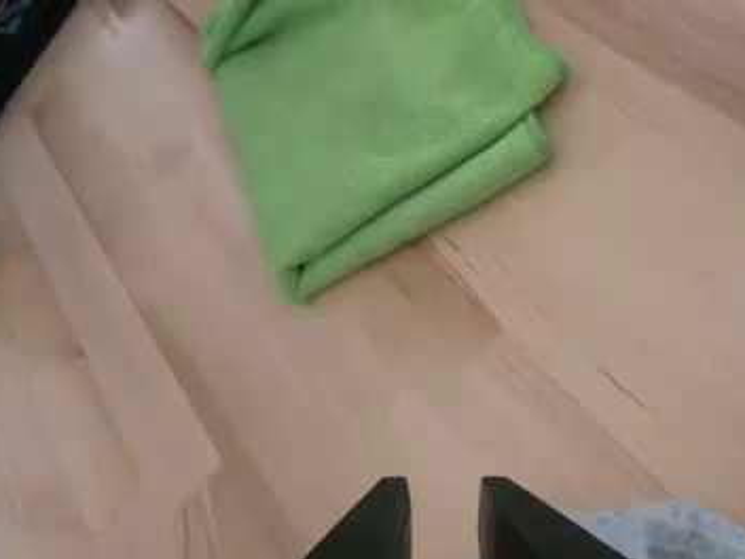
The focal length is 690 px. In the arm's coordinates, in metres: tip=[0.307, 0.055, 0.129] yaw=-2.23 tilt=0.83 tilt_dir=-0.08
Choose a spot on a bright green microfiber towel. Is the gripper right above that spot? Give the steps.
Bright green microfiber towel: at (382, 94)
Spot straight below the gripper: (647, 553)
Error right in the picture ≈ -0.093 m
Error up in the picture ≈ 0.211 m
Picture right, in the arm's axes = (cos(yaw), sin(yaw)) = (cos(-2.23), sin(-2.23)) = (-0.612, -0.790)
Picture up, in the arm's axes = (-sin(yaw), cos(yaw)) = (0.790, -0.612)
Move = error right × picture right + error up × picture up = -0.093 × (-0.612, -0.790) + 0.211 × (0.790, -0.612) = (0.224, -0.056) m
Goal = tip + move = (0.307, 0.055) + (0.224, -0.056) = (0.531, -0.001) m
Length of the move = √(0.224² + (-0.056)²) = 0.231 m
Lined up (within 0.02 m)? 0.231 ≥ 0.02, so no
